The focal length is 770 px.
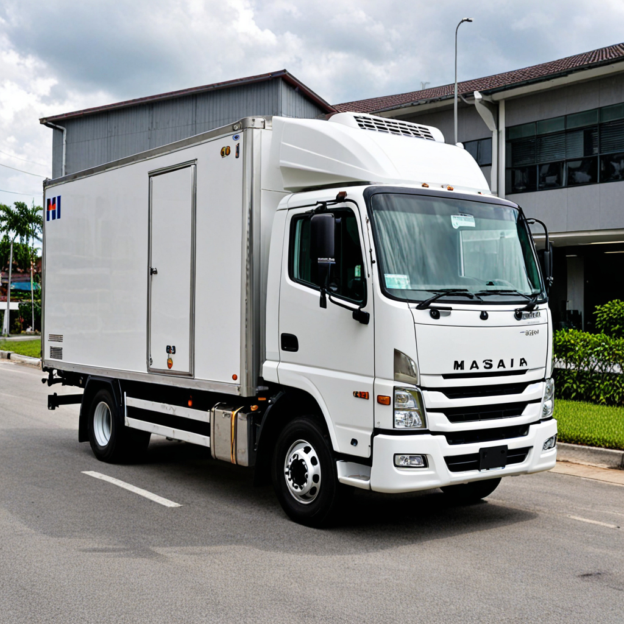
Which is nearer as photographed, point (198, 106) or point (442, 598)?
point (442, 598)

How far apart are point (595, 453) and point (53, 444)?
275 inches

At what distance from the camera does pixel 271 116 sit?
669 cm

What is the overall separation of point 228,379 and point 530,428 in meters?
2.62

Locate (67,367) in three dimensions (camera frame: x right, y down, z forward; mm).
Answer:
(-3149, 718, 9891)

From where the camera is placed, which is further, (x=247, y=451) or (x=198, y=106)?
(x=198, y=106)

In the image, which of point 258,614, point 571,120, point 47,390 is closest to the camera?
point 258,614

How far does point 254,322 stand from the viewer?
674 centimetres

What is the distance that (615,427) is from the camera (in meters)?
10.2

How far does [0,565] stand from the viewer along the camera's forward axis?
17.1 ft

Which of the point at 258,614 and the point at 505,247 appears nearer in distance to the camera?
the point at 258,614

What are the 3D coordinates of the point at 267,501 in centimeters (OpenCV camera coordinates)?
(-42, 178, 723)

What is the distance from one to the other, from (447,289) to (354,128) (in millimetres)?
1670

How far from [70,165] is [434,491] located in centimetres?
3482

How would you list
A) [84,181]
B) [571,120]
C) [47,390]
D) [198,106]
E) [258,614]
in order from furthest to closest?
1. [198,106]
2. [571,120]
3. [47,390]
4. [84,181]
5. [258,614]

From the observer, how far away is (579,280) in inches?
995

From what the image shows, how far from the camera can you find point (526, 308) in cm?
615

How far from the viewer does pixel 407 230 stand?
5.94m

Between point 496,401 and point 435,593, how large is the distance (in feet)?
5.68

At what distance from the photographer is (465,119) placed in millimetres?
23453

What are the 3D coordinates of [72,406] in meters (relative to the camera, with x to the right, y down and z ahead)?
(-4.65, 1.83, 14.91)

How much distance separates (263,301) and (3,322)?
138 ft

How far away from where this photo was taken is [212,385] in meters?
7.07
